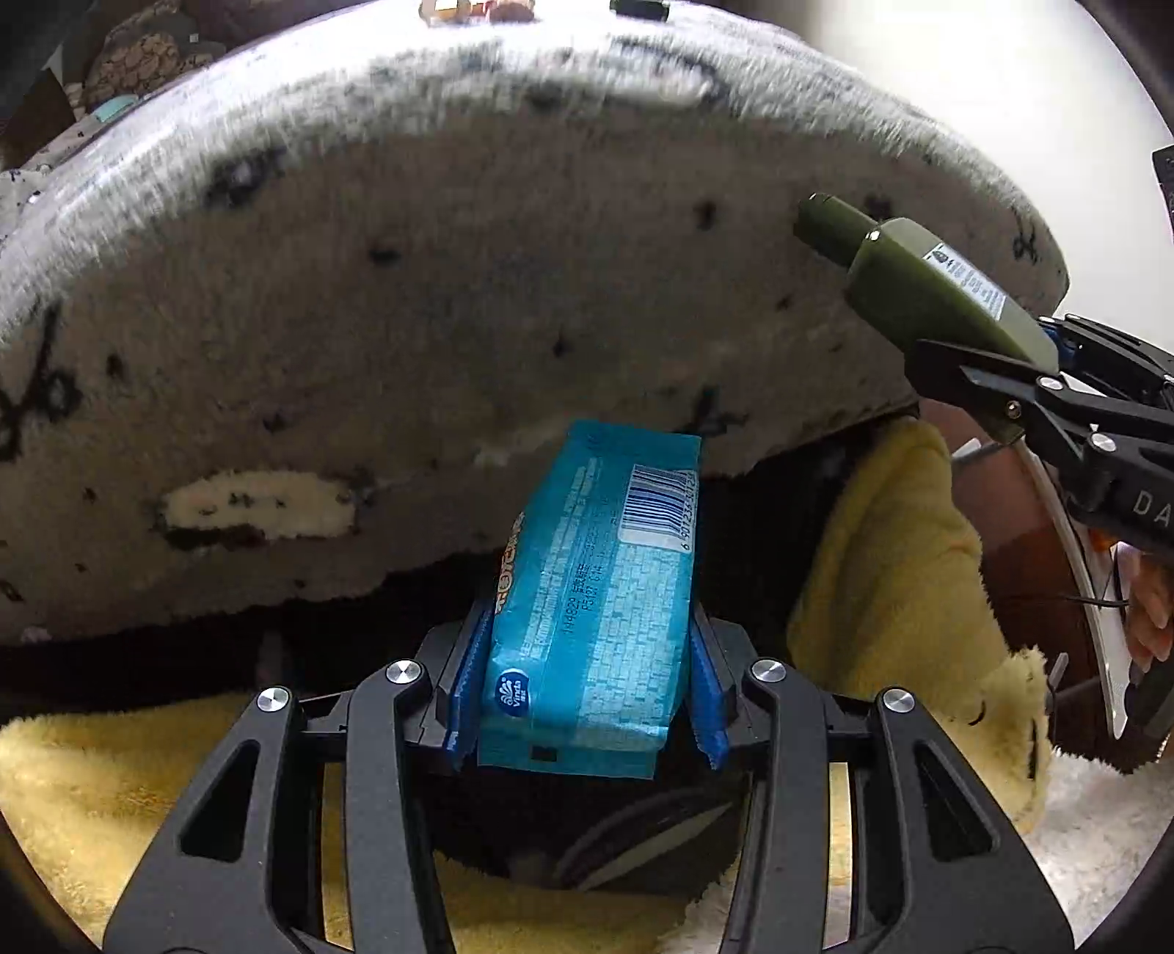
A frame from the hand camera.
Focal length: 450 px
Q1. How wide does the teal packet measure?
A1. approx. 4.4 cm

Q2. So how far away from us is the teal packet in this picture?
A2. approx. 8.9 cm

